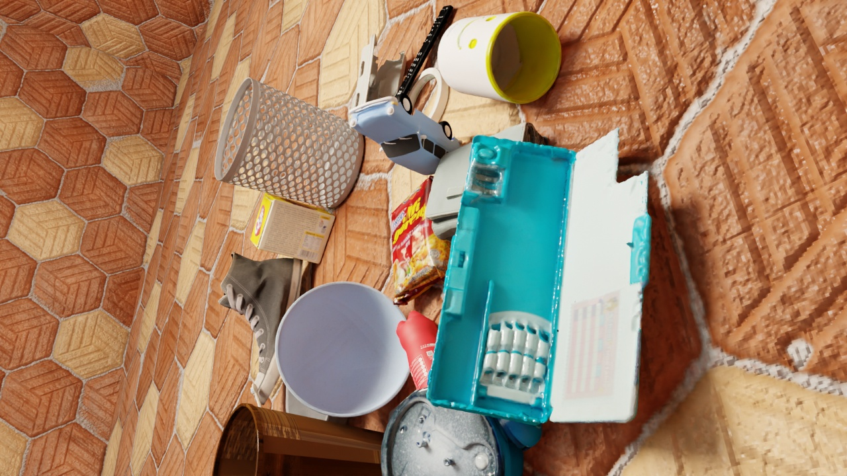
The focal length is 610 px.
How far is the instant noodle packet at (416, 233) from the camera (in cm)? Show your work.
Edges: (432, 177), (398, 304)
Physical span ~ 15.0 cm
Span in pixels = sqrt((432 - 398)**2 + (304 - 177)**2) = 131 px
Depth = focal length * physical span / span in pixels = 610 * 15.0 / 131 = 69.8 cm
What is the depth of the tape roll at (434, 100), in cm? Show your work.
Edges: (435, 67), (411, 104)
Physical span ~ 5.7 cm
Span in pixels = sqrt((435 - 411)**2 + (104 - 67)**2) = 44 px
Depth = focal length * physical span / span in pixels = 610 * 5.7 / 44 = 79.0 cm
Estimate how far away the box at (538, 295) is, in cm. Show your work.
Edges: (538, 143), (538, 424)
Physical span ~ 21.6 cm
Span in pixels = 424 - 143 = 281 px
Depth = focal length * physical span / span in pixels = 610 * 21.6 / 281 = 46.9 cm
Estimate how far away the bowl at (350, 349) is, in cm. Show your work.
Edges: (342, 281), (342, 417)
Physical span ~ 15.3 cm
Span in pixels = 417 - 281 = 136 px
Depth = focal length * physical span / span in pixels = 610 * 15.3 / 136 = 68.6 cm
